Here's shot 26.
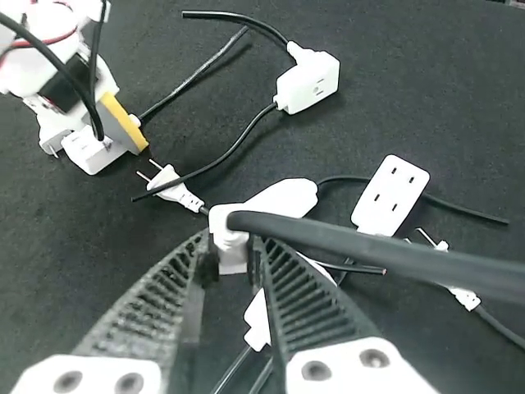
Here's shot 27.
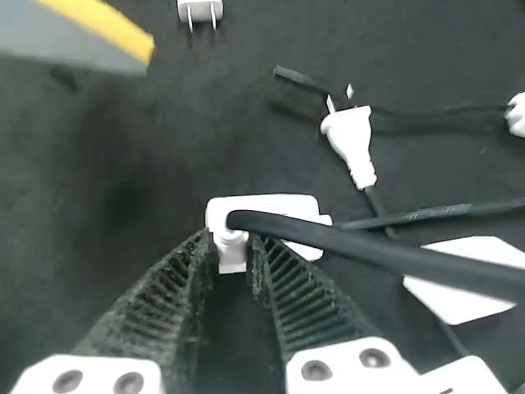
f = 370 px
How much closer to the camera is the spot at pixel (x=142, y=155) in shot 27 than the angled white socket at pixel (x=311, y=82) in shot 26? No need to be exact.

10 centimeters.

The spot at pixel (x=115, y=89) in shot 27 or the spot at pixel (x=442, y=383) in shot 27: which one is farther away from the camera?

The spot at pixel (x=115, y=89) in shot 27.

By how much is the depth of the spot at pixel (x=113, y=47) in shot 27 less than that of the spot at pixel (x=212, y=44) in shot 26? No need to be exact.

23 centimeters.

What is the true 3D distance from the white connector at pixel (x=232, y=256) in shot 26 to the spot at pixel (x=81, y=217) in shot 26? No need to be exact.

18 centimeters.

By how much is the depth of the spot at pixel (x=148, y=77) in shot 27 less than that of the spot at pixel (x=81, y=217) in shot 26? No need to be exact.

7 centimeters.

